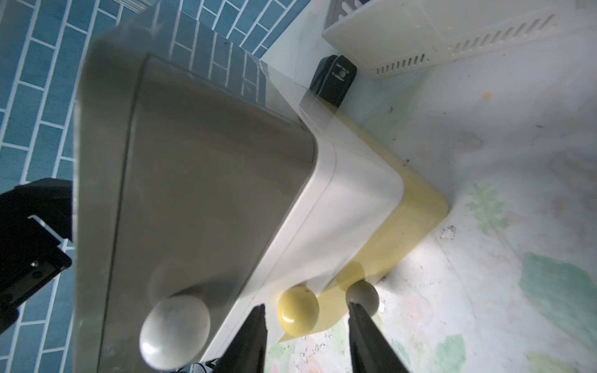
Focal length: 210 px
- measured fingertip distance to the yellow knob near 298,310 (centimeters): 4
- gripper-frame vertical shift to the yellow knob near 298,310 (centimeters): 3 down
